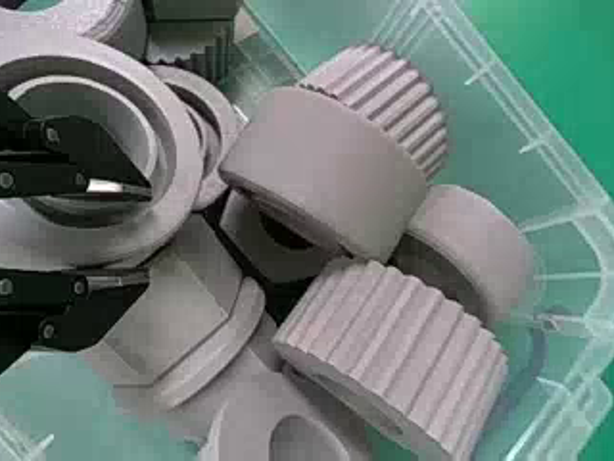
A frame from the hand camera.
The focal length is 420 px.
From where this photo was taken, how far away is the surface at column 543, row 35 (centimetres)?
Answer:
40.6 centimetres
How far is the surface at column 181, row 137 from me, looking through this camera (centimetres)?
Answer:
16.4 centimetres
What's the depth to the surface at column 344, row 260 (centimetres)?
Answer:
20.2 centimetres
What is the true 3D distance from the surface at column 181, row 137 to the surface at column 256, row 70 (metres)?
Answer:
0.188 metres
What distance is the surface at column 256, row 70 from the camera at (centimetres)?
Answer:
32.9 centimetres
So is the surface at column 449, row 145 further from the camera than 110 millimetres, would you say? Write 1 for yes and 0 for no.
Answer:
1
